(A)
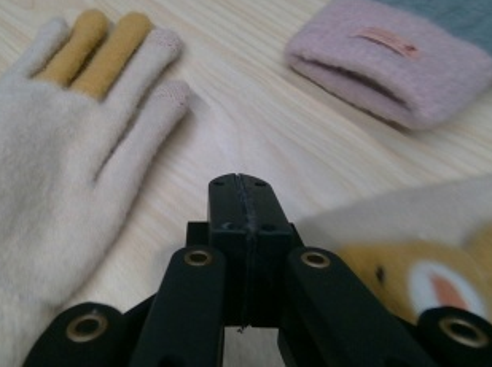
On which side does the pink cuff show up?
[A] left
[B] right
B
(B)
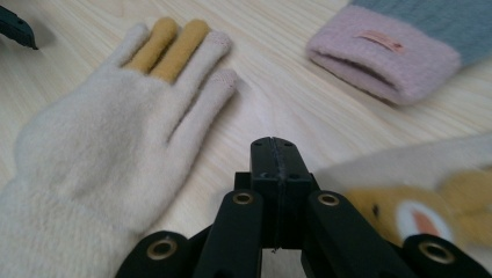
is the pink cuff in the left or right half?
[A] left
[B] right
B
